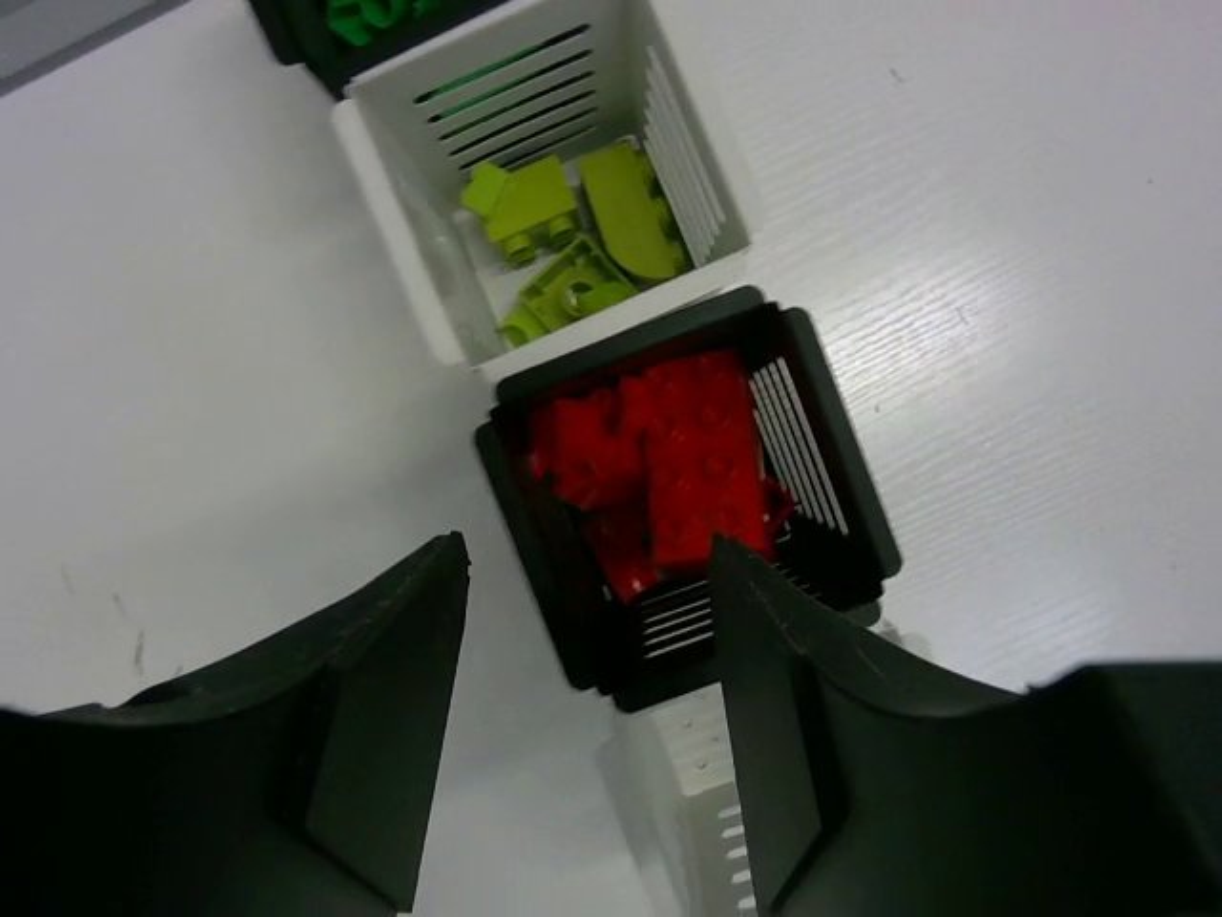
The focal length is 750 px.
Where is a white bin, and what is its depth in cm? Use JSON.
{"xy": [566, 77], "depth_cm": 21.5}
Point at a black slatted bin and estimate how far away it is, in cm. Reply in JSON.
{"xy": [642, 650], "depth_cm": 20.2}
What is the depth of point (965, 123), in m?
0.28
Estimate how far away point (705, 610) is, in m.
0.22
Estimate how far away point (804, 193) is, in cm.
28.0
